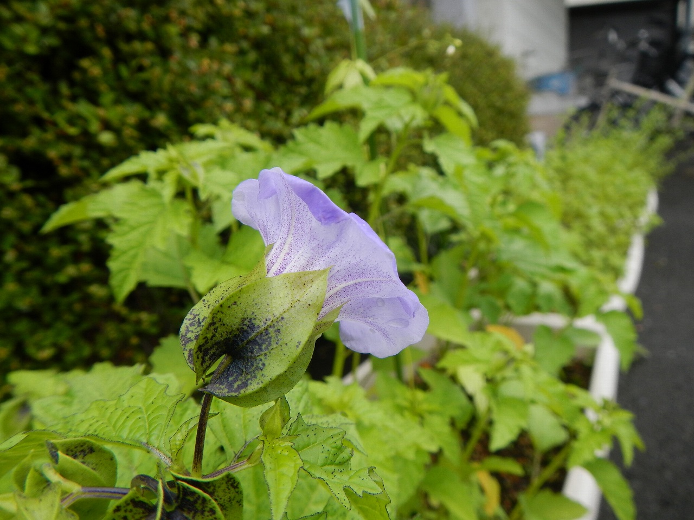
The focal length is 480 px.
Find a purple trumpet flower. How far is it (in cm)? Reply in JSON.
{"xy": [339, 251], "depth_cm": 7.6}
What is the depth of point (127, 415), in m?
0.082
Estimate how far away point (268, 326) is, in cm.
6.7
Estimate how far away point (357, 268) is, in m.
0.075
